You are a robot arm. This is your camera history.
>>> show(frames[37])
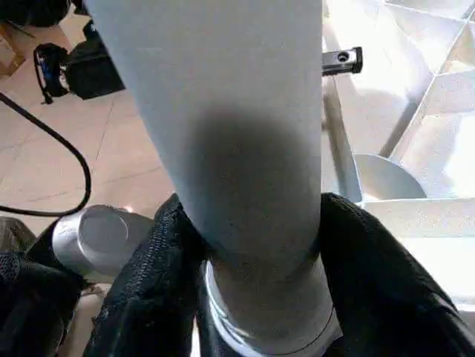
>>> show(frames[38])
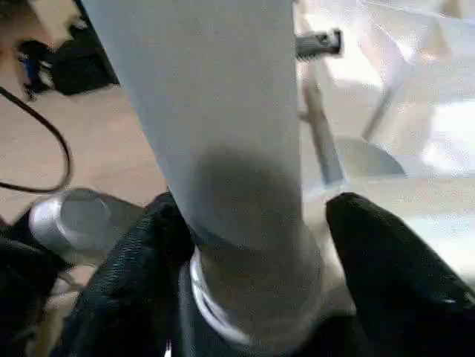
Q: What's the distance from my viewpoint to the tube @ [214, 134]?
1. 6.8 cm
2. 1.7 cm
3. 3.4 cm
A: 1
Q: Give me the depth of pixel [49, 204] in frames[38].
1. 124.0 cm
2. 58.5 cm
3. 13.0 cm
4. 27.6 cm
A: 4
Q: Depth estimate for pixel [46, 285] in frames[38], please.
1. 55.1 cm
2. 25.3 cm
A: 2
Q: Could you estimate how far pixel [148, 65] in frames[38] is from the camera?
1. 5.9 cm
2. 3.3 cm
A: 1
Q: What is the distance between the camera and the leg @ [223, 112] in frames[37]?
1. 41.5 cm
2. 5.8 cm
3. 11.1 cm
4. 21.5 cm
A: 2
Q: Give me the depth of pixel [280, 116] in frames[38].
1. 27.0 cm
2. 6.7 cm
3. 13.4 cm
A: 2
